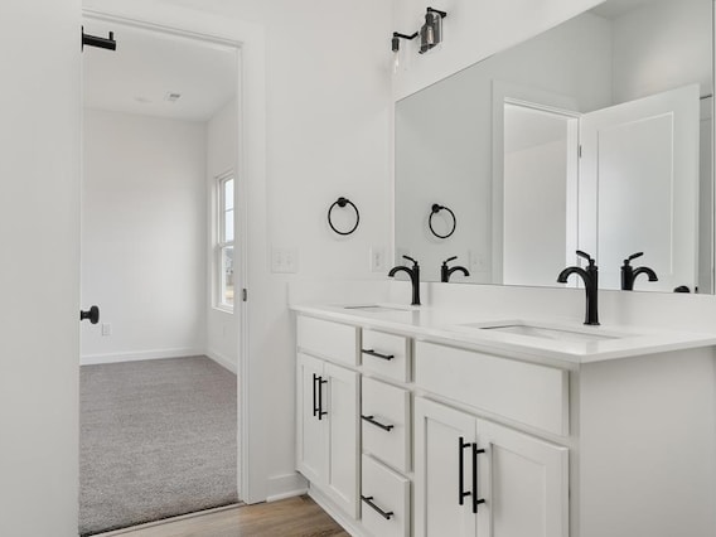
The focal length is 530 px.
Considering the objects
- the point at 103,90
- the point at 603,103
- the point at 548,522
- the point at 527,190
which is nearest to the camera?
the point at 548,522

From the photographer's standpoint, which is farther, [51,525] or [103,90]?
[103,90]

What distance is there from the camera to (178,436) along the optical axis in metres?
3.22

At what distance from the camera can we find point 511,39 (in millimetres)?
2015

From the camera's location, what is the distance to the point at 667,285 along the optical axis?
4.82 ft

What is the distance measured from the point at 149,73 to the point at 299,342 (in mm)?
3252

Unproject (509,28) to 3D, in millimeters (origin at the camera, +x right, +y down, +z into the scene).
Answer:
(585, -925, 2018)

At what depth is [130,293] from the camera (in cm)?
565

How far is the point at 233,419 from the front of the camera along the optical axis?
3.58m

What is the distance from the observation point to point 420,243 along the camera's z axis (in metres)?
2.54

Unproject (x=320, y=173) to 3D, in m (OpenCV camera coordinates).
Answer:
(-0.18, -0.46, 2.54)

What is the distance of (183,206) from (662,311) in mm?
5304

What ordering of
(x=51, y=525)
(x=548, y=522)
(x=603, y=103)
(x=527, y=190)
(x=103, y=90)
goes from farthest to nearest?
(x=103, y=90), (x=527, y=190), (x=603, y=103), (x=548, y=522), (x=51, y=525)

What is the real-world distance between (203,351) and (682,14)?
5516 millimetres

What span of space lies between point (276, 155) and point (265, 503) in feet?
5.11

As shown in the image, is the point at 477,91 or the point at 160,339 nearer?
the point at 477,91

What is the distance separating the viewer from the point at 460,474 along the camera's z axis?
1344mm

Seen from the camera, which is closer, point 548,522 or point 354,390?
point 548,522

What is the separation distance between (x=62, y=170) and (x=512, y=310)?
1665 mm

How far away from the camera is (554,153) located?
1.87 metres

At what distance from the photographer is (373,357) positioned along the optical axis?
1.82m

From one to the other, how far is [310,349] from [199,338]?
13.3 feet

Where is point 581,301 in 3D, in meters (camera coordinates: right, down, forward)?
(0.73, 0.11, 1.70)
